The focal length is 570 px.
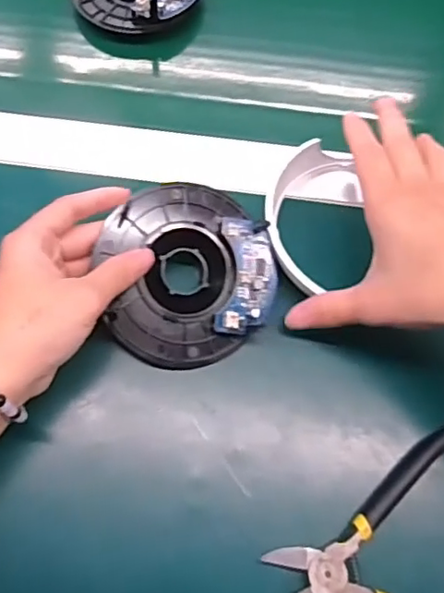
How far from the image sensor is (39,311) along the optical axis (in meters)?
0.270

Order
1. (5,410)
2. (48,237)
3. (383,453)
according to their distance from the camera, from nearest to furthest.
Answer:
(5,410) → (48,237) → (383,453)

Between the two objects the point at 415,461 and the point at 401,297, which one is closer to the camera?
the point at 401,297

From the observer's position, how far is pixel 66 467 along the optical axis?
1.024 feet

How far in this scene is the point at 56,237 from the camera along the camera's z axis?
302mm

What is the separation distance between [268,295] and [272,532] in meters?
0.120

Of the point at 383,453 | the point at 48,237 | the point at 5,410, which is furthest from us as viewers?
the point at 383,453

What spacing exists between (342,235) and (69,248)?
0.168 meters

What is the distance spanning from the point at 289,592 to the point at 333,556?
27 mm

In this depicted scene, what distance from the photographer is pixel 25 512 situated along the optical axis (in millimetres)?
304

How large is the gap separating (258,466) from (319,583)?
56 mm

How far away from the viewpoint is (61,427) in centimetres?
31.3

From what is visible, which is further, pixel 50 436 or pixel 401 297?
pixel 50 436

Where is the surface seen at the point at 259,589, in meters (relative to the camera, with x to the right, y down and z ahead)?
(0.016, 0.137, 0.303)

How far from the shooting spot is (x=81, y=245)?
313 mm

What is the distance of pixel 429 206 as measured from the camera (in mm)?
290

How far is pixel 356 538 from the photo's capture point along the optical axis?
30.4cm

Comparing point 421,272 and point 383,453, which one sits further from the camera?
point 383,453

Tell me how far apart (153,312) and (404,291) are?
132 mm

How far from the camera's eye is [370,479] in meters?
0.321

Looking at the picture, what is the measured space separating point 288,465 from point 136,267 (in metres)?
0.131

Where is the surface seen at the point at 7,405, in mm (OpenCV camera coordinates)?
(-100, 49, 267)

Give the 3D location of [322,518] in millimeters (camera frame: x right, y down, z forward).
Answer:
(48, 108, 314)
